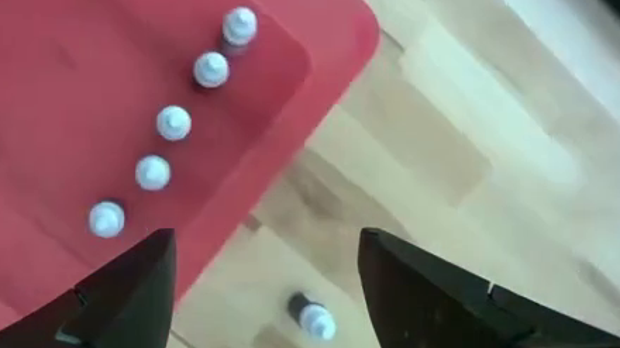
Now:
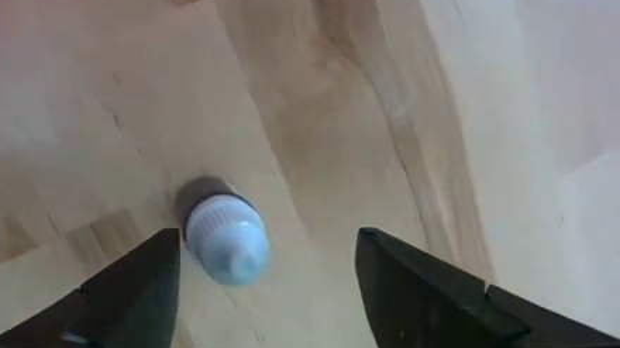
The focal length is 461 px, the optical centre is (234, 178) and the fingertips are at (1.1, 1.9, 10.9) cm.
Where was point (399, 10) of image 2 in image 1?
[340, 186]
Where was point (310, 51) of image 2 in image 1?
[311, 222]
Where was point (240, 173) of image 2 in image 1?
[312, 290]
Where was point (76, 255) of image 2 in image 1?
out of view
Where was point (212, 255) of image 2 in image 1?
[315, 330]
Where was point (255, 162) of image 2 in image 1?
[317, 283]
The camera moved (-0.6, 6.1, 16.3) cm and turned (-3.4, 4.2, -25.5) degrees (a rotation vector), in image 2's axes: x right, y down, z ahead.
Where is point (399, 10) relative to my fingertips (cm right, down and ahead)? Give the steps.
Match in image 1: (340, 186)
Lens distortion: small
With the camera's turn undone = (340, 186) rotated by (3.4, -4.2, 25.5) degrees = (298, 196)
Parallax in y = 196 - 10 = 186 px
Pixels from centre = 196 - 178 = 18 px
Depth = (focal length · move down - pixels from centre · move ahead) / parallax = (461 · 6.1 - 18 · 16.3) / 186 = (2812.1 - 293.4) / 186 = 2518.7 / 186 = 13.5 cm
Right of the camera = (x - centre x) · depth / focal length = (399 - 234) · 13.5 / 461 = 4.8 cm
Down from the camera = (y - centre y) · depth / focal length = (10 - 178) · 13.5 / 461 = -4.9 cm
Offset = (right, down, depth) - fingertips = (4.8, -4.9, 13.5) - (1.1, 1.9, 10.9) = (3.7, -6.8, 2.6) cm
Between the fingers? no
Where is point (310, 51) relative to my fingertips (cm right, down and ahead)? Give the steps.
Match in image 1: (311, 222)
Lens distortion: small
With the camera's turn undone = (311, 222) rotated by (3.4, -4.2, 25.5) degrees = (257, 216)
Parallax in y = 216 - 51 = 165 px
Pixels from centre = 216 - 178 = 38 px
Depth = (focal length · move down - pixels from centre · move ahead) / parallax = (461 · 6.1 - 38 · 16.3) / 165 = (2812.1 - 619.4) / 165 = 2192.7 / 165 = 13.3 cm
Right of the camera = (x - centre x) · depth / focal length = (310 - 234) · 13.3 / 461 = 2.2 cm
Down from the camera = (y - centre y) · depth / focal length = (51 - 178) · 13.3 / 461 = -3.7 cm
Offset = (right, down, depth) - fingertips = (2.2, -3.7, 13.3) - (1.1, 1.9, 10.9) = (1.1, -5.6, 2.4) cm
Between the fingers? no
